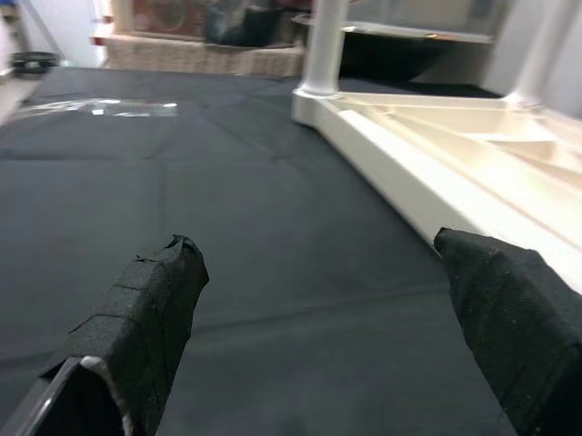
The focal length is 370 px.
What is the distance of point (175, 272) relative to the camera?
0.082 meters

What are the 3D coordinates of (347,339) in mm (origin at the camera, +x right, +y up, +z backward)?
(26, -57, -176)

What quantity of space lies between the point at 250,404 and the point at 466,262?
0.326 ft

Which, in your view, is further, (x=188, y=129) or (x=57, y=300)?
(x=188, y=129)

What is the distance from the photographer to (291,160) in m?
0.349

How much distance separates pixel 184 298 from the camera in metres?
0.086

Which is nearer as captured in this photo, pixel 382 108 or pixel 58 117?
pixel 58 117

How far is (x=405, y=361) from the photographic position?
169mm

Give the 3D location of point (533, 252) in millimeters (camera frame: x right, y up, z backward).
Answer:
(49, -7, -75)

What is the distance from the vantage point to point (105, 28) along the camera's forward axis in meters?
0.940

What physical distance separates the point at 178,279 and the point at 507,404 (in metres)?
0.073

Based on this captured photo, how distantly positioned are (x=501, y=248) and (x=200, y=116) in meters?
0.398

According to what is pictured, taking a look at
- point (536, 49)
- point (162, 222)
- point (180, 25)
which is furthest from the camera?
point (180, 25)

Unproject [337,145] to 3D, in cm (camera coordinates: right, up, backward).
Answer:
(4.7, 7.8, -39.0)

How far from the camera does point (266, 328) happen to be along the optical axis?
175 millimetres

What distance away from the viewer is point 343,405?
0.147 m

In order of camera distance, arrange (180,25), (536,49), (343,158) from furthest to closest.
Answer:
(180,25) > (536,49) > (343,158)

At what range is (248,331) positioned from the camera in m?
0.172

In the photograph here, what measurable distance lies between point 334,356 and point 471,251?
0.100 m

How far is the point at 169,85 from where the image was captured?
0.530 m

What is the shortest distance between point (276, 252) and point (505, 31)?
31.44 inches

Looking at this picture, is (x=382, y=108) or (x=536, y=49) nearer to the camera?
(x=382, y=108)

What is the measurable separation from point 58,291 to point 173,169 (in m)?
0.146
